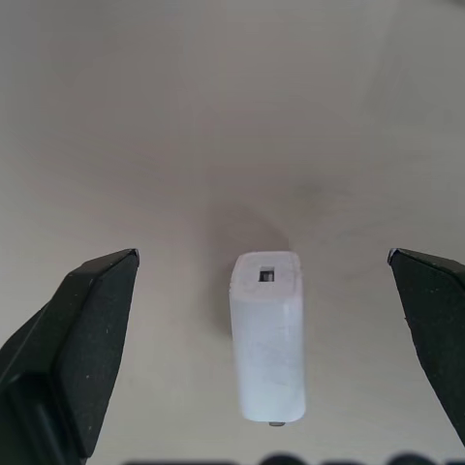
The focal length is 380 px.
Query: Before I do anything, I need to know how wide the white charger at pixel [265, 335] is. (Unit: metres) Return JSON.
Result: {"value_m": 0.024}
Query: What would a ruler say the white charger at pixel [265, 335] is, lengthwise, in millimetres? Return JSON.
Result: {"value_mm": 62}
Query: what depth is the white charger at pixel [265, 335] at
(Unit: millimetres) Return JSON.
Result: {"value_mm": 128}
